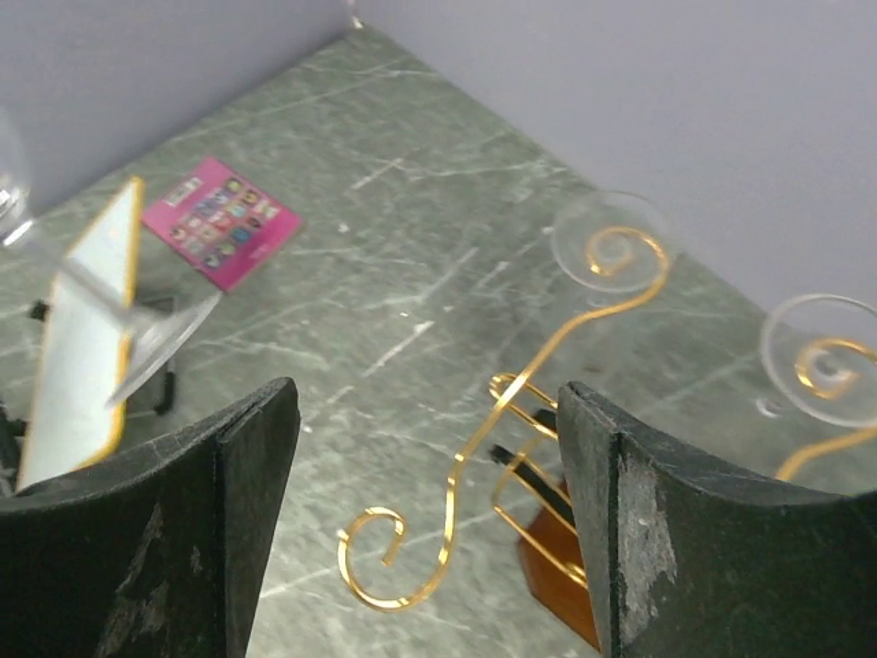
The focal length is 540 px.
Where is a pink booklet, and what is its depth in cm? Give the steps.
Pixel: (217, 220)
Edges: (188, 260), (251, 185)
Apparent size = √((251 - 188)² + (260 - 185)²) = 98 px
Real size ≈ 13.0 cm
Depth = focal length × real size / apparent size = 540 × 13.0 / 98 = 71.6 cm
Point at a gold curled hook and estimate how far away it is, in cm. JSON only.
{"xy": [820, 346], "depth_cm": 27.3}
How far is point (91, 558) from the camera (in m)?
0.061
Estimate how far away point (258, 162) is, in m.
0.750
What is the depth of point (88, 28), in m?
0.672
